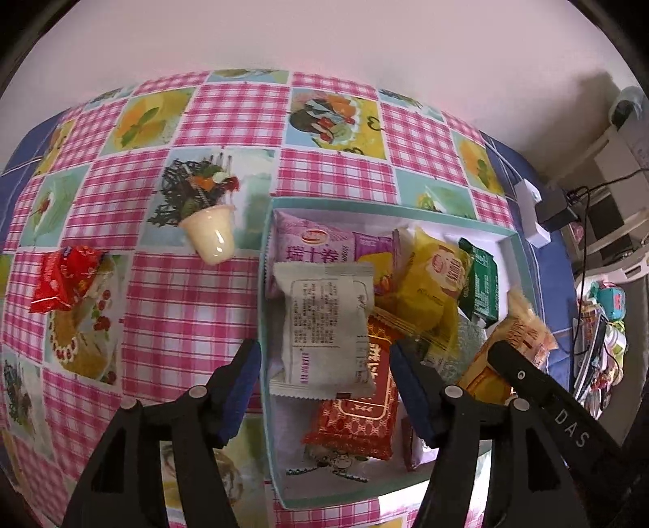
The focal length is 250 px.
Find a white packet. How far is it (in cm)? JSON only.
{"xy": [325, 325], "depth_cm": 14.2}
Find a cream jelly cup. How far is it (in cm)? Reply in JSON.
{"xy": [211, 238], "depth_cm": 15.8}
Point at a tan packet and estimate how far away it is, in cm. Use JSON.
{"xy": [515, 337], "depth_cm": 12.5}
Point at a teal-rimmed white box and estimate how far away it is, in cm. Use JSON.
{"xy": [406, 212], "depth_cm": 20.4}
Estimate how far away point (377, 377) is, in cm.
15.5
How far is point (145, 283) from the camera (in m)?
0.165
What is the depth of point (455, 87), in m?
0.273
